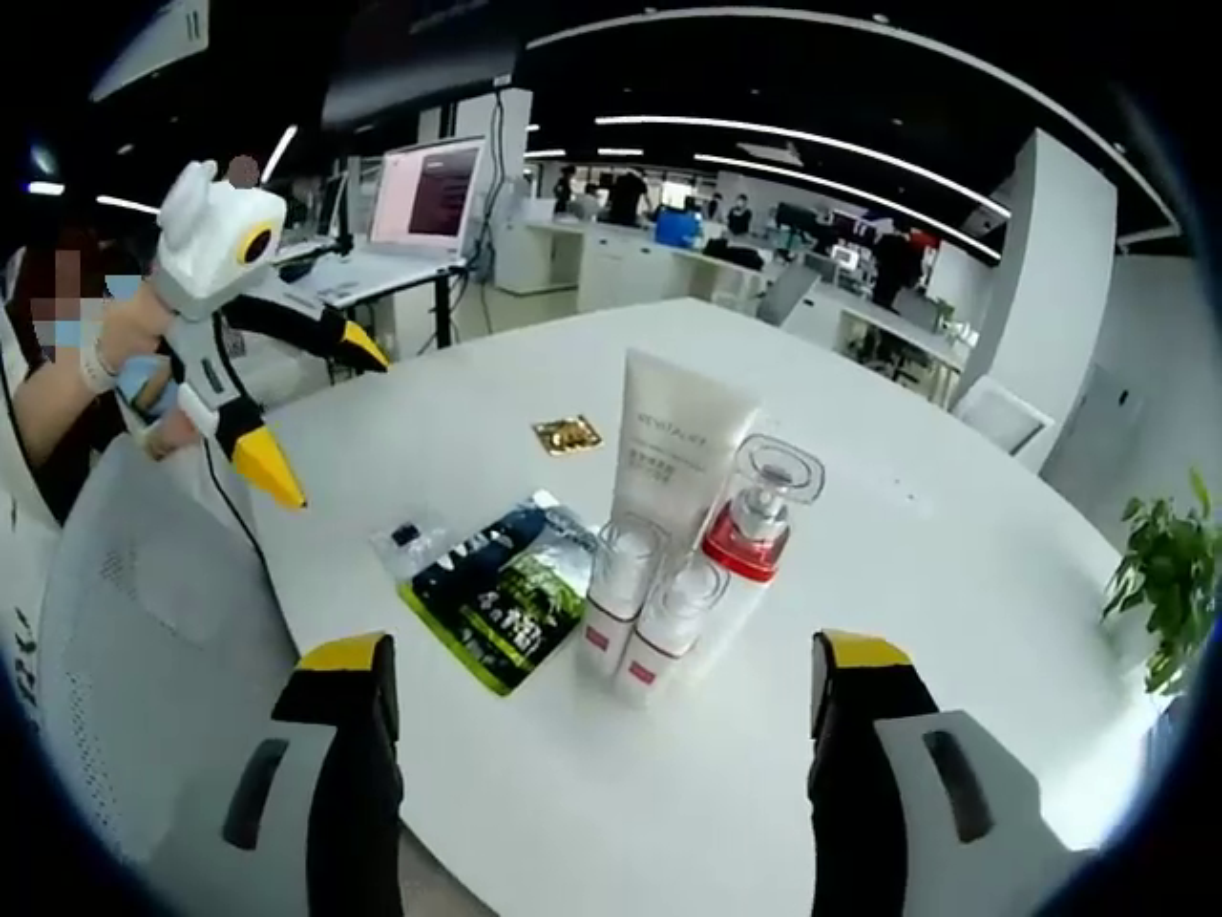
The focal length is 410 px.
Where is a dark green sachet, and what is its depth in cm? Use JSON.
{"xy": [485, 593], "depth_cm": 27.1}
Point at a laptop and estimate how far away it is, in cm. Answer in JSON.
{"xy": [424, 201], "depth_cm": 59.9}
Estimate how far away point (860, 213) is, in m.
3.418
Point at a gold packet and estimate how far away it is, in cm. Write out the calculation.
Pixel: (564, 438)
Edges: (540, 440), (596, 430)
Size in pixels = √((596 - 540)² + (440 - 430)²) = 57 px
True size ≈ 6.6 cm
Distance from the camera = focal length × true size / size in pixels = 410 × 6.6 / 57 = 47.5 cm
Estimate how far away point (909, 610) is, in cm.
28.5
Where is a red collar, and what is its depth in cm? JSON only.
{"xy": [747, 539], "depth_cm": 16.3}
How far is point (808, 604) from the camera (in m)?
0.292
